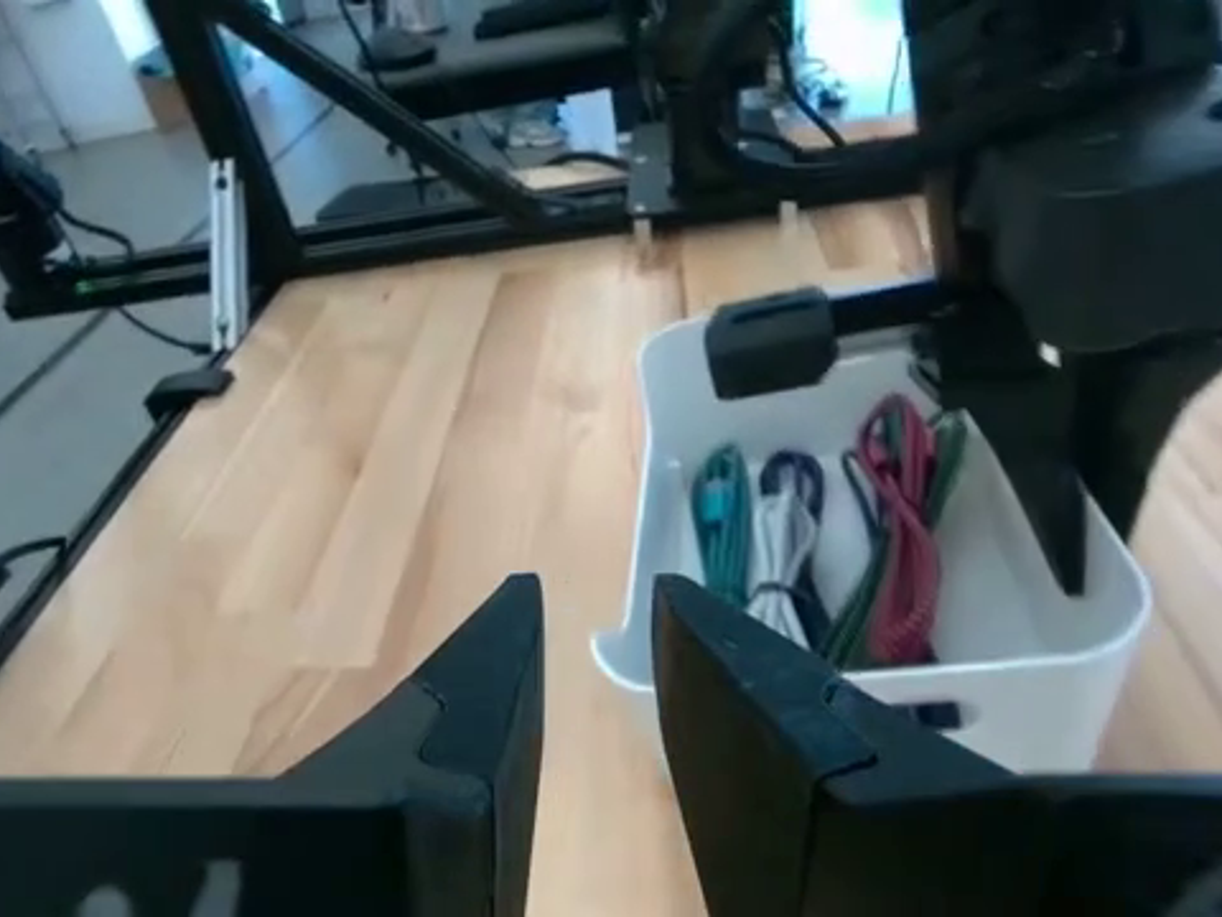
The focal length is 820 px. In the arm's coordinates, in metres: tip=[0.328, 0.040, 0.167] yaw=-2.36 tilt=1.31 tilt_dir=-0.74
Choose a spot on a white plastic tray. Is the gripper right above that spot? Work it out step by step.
White plastic tray: pixel (1024, 717)
Where the gripper would land: below the picture
Gap right in the picture: about 0.092 m
Gap up in the picture: about 0.048 m
Picture right, in the arm's axes = (cos(yaw), sin(yaw)) = (cos(-2.36), sin(-2.36)) = (-0.710, -0.704)
Picture up, in the arm's axes = (-sin(yaw), cos(yaw)) = (0.704, -0.710)
Move = gap right * picture right + gap up * picture up = 0.092 * (-0.710, -0.704) + 0.048 * (0.704, -0.710) = (-0.032, -0.099) m
Target = tip + move = (0.328, 0.040) + (-0.032, -0.099) = (0.296, -0.059) m
Length of the move = sqrt((-0.032)^2 + (-0.099)^2) = 0.104 m
Lined up (within 0.02 m)? 0.104 >= 0.02, so no
